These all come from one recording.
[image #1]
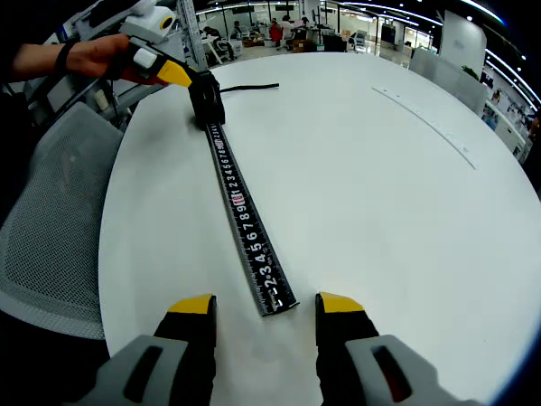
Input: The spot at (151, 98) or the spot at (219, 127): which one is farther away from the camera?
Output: I think the spot at (151, 98).
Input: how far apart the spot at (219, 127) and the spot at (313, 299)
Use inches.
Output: Estimated: 9.9 inches.
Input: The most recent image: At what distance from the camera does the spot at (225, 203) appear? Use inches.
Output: Looks like 7.5 inches.
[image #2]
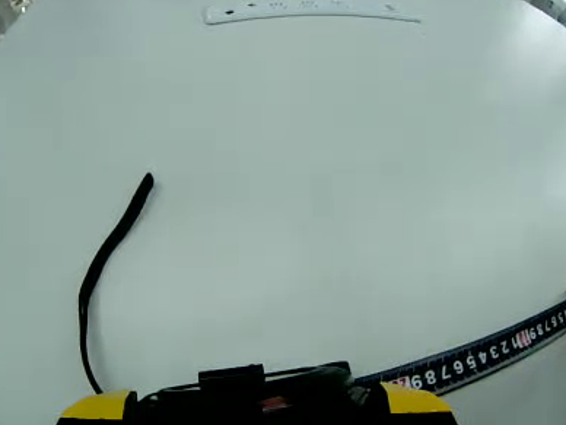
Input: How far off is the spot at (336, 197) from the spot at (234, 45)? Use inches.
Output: roughly 7.9 inches
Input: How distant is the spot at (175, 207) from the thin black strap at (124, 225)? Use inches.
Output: Close to 1.4 inches.
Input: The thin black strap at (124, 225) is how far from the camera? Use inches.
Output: It's 7.1 inches away.
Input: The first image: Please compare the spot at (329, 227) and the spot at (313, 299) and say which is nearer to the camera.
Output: That would be the spot at (313, 299).
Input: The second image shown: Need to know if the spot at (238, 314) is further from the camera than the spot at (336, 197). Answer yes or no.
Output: no
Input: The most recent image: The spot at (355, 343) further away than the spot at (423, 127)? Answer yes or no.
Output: no
